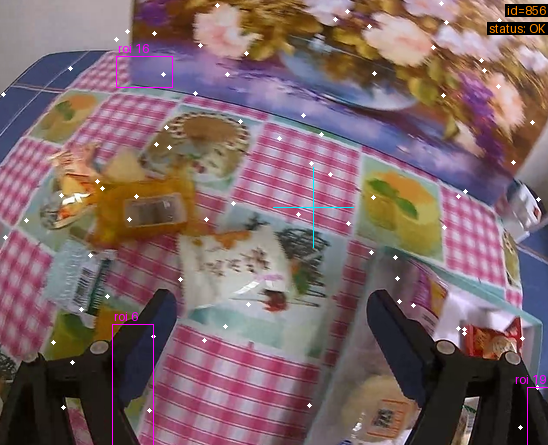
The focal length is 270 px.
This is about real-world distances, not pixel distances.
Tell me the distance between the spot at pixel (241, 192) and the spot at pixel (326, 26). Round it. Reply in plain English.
I'd say 21 cm.
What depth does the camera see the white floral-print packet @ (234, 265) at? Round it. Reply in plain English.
It's roughly 21 cm from the lens.
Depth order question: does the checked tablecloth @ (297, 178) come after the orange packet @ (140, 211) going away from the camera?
yep
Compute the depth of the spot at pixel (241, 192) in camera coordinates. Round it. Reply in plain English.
Somewhere near 26 cm.
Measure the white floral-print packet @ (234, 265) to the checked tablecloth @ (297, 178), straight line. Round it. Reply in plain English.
Looks like 12 cm.
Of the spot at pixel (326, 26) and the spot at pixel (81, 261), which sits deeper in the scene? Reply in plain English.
The spot at pixel (326, 26), by depth.
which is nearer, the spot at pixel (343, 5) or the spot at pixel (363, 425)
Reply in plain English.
The spot at pixel (363, 425) sits closer.
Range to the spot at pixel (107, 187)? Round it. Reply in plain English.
It's about 20 cm away.
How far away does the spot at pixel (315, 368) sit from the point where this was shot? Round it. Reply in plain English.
Maybe 19 cm.
